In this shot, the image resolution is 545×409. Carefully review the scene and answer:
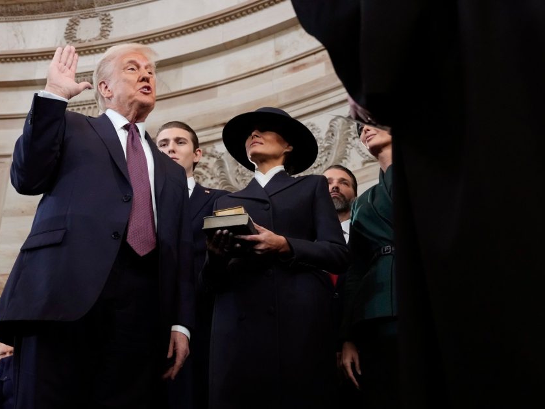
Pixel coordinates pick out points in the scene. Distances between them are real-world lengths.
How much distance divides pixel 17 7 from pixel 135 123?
6.56m

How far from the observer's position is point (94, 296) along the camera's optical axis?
175cm

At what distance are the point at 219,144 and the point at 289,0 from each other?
170 centimetres

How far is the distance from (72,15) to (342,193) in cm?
564

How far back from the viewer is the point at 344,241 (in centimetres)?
234

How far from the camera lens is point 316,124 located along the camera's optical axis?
18.0 feet

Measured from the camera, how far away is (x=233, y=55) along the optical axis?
21.3 feet

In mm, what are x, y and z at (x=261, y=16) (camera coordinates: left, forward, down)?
(117, 6410, -2063)

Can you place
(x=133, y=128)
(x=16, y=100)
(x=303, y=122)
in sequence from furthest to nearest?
1. (x=16, y=100)
2. (x=303, y=122)
3. (x=133, y=128)

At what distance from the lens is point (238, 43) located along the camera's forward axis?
6.45m

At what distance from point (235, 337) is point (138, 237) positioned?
53 cm

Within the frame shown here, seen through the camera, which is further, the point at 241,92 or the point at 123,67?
the point at 241,92

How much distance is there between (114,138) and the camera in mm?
2147

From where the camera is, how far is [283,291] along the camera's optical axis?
2.21m

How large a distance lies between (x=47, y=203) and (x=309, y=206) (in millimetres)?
1037

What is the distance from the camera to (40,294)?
172 cm

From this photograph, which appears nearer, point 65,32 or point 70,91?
point 70,91

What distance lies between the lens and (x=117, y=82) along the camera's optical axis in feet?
7.84

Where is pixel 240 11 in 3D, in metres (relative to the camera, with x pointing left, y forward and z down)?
(0.36, 6.52, -2.16)

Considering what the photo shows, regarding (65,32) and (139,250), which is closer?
(139,250)

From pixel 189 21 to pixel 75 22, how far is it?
1.89m

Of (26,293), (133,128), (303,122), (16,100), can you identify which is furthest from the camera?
(16,100)

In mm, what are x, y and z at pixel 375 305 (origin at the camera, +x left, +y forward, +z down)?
(-369, 2081, 359)
